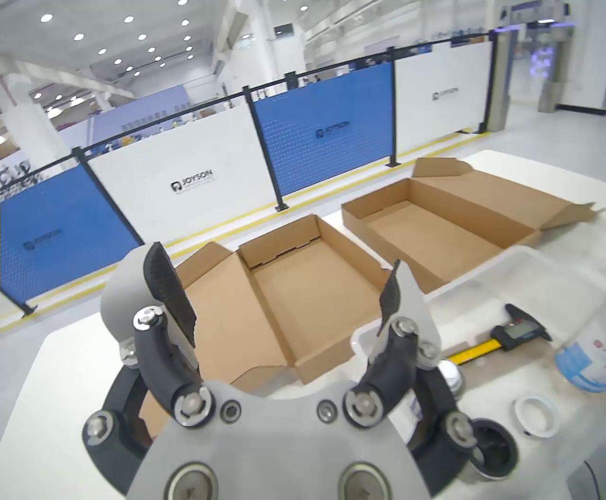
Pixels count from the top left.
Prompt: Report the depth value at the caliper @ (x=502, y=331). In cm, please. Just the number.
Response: 30.3

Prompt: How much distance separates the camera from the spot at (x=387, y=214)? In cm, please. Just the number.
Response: 60.2

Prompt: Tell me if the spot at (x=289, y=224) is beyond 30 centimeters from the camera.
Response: yep

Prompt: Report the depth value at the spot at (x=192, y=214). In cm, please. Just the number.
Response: 225.8

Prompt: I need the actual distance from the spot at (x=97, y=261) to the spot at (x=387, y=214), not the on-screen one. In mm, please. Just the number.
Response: 2659

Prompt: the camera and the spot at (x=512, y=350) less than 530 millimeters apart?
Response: yep

